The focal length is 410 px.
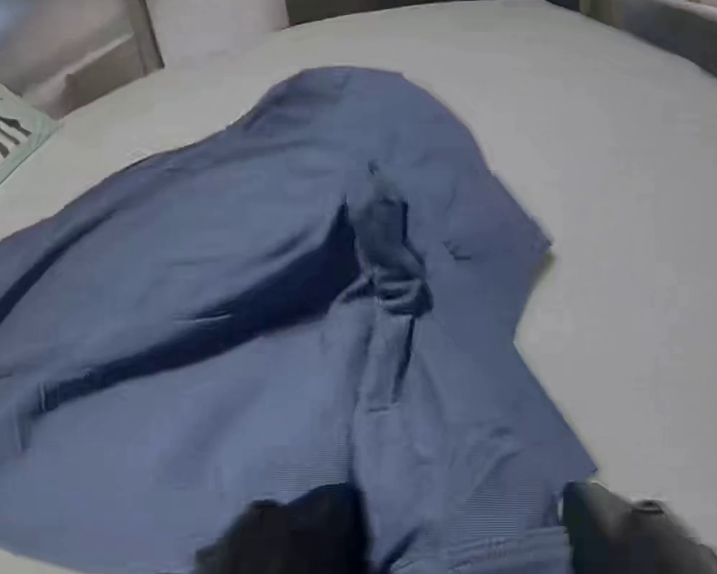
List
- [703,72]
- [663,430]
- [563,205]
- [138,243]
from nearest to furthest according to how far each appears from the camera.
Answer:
[663,430] < [563,205] < [138,243] < [703,72]

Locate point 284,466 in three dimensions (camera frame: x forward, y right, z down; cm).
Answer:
(13.0, -2.8, 5.9)

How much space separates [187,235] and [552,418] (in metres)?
0.227

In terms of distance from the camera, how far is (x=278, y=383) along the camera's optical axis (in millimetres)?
159

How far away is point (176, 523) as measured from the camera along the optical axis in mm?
129

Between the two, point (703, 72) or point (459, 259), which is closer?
point (459, 259)

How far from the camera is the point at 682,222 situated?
175mm

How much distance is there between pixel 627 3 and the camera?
1.648 meters

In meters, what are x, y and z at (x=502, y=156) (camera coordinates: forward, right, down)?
(0.253, 0.092, -0.089)

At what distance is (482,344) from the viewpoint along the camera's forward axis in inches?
5.71

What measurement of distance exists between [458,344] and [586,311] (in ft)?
0.193

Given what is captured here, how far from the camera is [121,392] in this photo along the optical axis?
0.185 m

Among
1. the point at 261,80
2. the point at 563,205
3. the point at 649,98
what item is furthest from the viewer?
the point at 261,80

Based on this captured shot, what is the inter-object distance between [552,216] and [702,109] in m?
0.282

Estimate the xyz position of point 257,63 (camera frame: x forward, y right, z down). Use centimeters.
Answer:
(68.0, -20.7, -40.3)

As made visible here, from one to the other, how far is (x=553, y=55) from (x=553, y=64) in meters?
0.052

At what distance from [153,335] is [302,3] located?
72.79 inches

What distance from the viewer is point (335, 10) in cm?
151.9

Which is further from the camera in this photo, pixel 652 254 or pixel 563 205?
pixel 563 205

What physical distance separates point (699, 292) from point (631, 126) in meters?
0.194

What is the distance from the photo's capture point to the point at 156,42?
225.9 centimetres

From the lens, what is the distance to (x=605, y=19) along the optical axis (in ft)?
6.323

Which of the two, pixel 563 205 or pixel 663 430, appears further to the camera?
pixel 563 205
